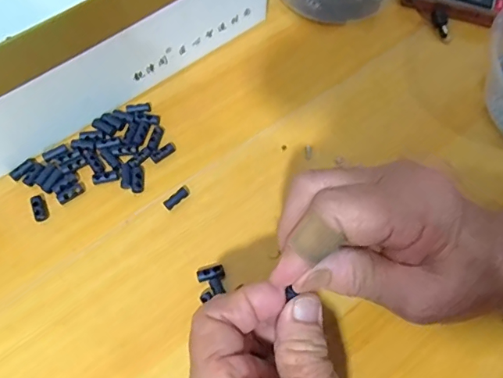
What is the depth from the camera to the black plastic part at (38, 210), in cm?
33.1
